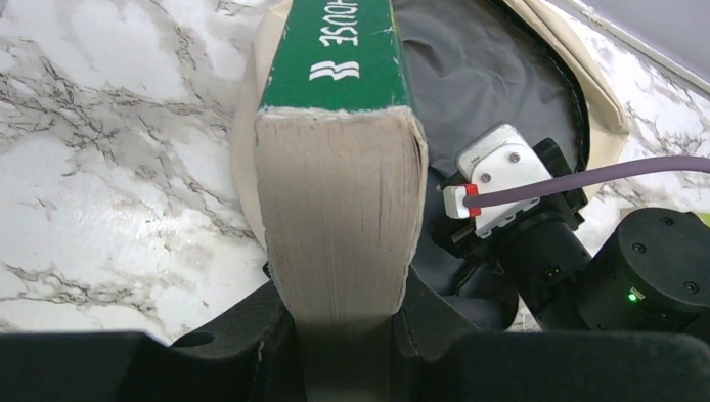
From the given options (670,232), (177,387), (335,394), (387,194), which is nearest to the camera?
(177,387)

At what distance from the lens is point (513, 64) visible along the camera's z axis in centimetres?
42.1

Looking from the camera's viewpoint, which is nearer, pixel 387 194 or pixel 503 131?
pixel 387 194

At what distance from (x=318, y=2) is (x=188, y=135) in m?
0.297

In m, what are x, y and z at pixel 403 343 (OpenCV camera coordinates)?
(0.008, 0.024, 0.073)

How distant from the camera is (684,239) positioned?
0.217 meters

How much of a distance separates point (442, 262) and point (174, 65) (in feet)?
0.974

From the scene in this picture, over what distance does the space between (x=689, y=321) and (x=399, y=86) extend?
0.213 meters

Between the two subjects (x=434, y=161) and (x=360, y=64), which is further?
(x=434, y=161)

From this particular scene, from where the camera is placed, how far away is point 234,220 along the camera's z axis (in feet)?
1.252

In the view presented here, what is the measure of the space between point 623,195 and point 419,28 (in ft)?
1.155

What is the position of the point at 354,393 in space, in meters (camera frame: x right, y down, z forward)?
(0.000, 0.043, 0.100)

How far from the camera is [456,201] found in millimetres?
262

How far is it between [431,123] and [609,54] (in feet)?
1.134

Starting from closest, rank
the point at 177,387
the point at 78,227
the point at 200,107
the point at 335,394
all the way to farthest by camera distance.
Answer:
the point at 177,387, the point at 335,394, the point at 78,227, the point at 200,107

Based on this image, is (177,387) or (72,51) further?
(72,51)

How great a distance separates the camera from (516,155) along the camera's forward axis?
25.7cm

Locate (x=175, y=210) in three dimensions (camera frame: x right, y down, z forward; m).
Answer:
(-0.146, 0.007, 0.367)

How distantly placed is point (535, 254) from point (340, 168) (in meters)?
0.261

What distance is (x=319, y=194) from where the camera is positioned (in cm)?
7.2

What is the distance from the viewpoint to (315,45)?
3.56 inches

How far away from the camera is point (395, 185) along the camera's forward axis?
0.236 feet

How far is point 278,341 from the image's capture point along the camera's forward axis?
3.09 inches
